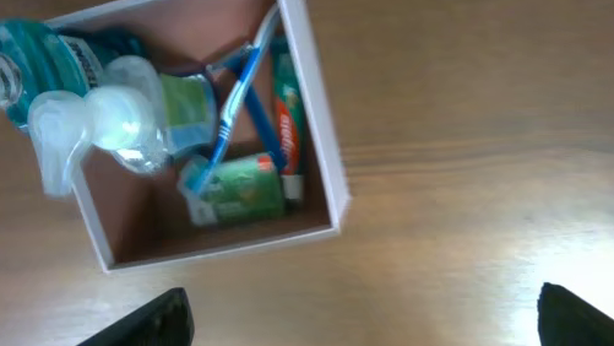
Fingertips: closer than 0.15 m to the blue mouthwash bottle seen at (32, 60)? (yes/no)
No.

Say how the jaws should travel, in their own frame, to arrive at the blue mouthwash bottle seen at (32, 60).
0.198 m to the left, 0.029 m up, 0.172 m forward.

